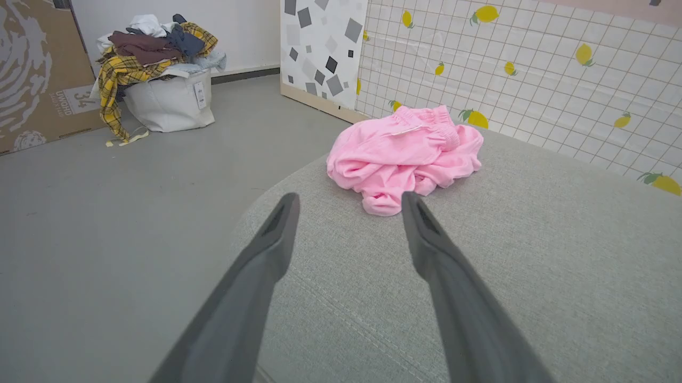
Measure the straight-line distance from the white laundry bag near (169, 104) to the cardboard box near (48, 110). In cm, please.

~47.5 cm.

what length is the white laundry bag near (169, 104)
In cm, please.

~33.6 cm.

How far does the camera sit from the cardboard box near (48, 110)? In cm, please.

~98.7 cm.

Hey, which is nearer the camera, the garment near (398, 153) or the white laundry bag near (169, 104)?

The garment.

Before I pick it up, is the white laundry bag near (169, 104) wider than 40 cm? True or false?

False.

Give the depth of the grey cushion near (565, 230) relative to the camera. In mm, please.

~277 mm.

